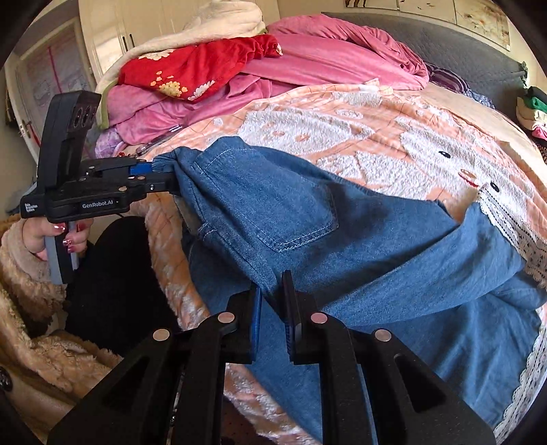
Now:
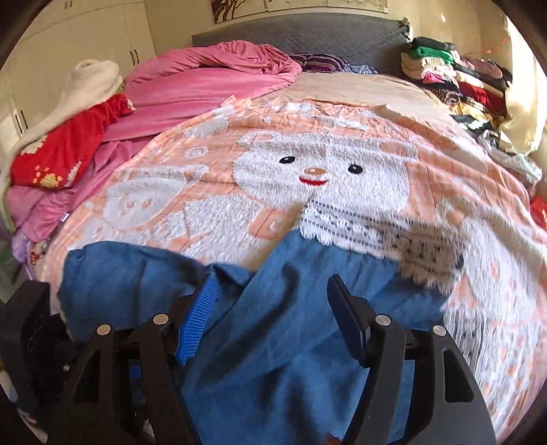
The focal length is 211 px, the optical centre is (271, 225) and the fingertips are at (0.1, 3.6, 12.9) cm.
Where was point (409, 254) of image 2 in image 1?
[530, 262]
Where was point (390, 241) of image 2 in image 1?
[523, 245]
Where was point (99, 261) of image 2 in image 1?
[270, 162]
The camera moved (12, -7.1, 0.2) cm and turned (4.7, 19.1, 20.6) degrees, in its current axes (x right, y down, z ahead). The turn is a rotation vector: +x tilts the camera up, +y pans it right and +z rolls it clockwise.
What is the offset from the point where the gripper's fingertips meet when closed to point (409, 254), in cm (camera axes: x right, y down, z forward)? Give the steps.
In image 1: (530, 262)
Lens distortion: too large to triangulate
Depth by eye: about 18.2 cm
Right of the camera: about 14.2 cm
Down from the camera: about 3.0 cm
From the fingertips = (right, down, depth) - fingertips = (14.2, 3.0, 18.2) - (0.1, 3.6, 12.9) = (14.1, -0.6, 5.3) cm
Between the fingers? no
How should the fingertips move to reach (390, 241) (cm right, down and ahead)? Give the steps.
In image 1: (523, 245)
Lens distortion: too large to triangulate
Depth by eye: about 20.1 cm
Right of the camera: about 12.9 cm
Down from the camera: about 1.7 cm
From the fingertips = (right, down, depth) - fingertips = (12.9, 1.7, 20.1) - (0.1, 3.6, 12.9) = (12.8, -1.9, 7.2) cm
Between the fingers? no
